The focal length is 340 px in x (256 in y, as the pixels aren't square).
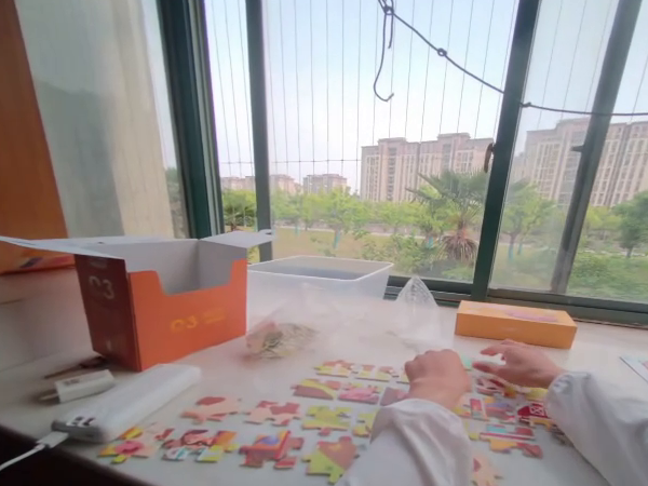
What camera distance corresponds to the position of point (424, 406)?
11.54 inches

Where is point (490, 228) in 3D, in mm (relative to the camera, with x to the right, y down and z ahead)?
(402, -48, 788)

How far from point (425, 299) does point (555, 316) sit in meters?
0.277

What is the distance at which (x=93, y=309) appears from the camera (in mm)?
568

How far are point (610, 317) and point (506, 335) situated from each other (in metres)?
0.382

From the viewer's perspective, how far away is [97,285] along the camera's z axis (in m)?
0.543

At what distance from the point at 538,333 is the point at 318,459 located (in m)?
0.495

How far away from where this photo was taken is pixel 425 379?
0.352 metres

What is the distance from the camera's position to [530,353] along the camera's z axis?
423 mm

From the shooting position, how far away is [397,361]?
0.534 m

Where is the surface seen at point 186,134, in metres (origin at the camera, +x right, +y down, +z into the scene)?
(-0.394, -0.419, 1.188)

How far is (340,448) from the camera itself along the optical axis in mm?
323

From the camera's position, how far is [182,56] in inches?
44.22

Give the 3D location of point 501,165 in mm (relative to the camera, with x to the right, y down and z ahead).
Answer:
(405, -234, 764)

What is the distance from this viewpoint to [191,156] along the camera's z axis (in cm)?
120.9

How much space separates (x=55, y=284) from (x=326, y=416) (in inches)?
24.53
